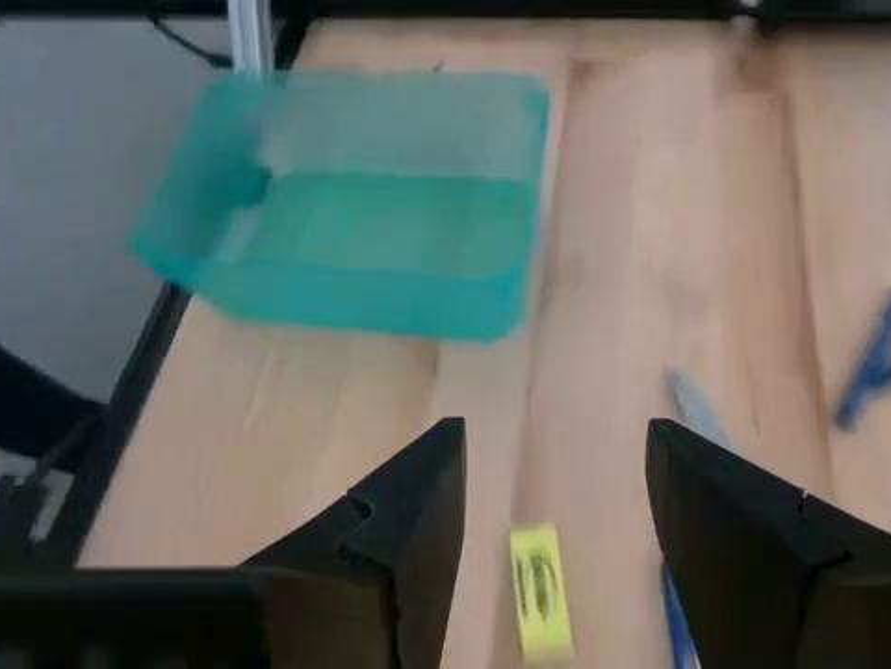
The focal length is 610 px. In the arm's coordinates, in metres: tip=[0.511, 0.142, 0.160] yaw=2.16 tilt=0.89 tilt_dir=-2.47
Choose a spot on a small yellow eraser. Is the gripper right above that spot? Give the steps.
Small yellow eraser: pixel (539, 590)
Spot straight below the gripper: (570, 581)
Error right in the image ≈ -0.013 m
Error up in the image ≈ -0.003 m
Image right, in the arm's axes = (cos(yaw), sin(yaw)) = (cos(2.16), sin(2.16)) = (-0.556, 0.831)
Image up, in the arm's axes = (-sin(yaw), cos(yaw)) = (-0.831, -0.556)
Move = error right * image right + error up * image up = -0.013 * (-0.556, 0.831) + (-0.003) * (-0.831, -0.556) = (0.010, -0.009) m
Goal = tip + move = (0.511, 0.142) + (0.010, -0.009) = (0.521, 0.133) m
Length of the move = sqrt(0.010^2 + (-0.009)^2) = 0.013 m
Lined up (within 0.02 m)? 0.013 < 0.02, so yes
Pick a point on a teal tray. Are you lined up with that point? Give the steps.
Teal tray: pixel (364, 207)
Spot straight below the gripper: (570, 581)
Error right in the image ≈ -0.111 m
Error up in the image ≈ 0.206 m
Image right, in the arm's axes = (cos(yaw), sin(yaw)) = (cos(2.16), sin(2.16)) = (-0.556, 0.831)
Image up, in the arm's axes = (-sin(yaw), cos(yaw)) = (-0.831, -0.556)
Move = error right * image right + error up * image up = -0.111 * (-0.556, 0.831) + 0.206 * (-0.831, -0.556) = (-0.109, -0.207) m
Goal = tip + move = (0.511, 0.142) + (-0.109, -0.207) = (0.402, -0.065) m
Length of the move = sqrt((-0.109)^2 + (-0.207)^2) = 0.234 m
Lined up (within 0.02 m)? 0.234 >= 0.02, so no
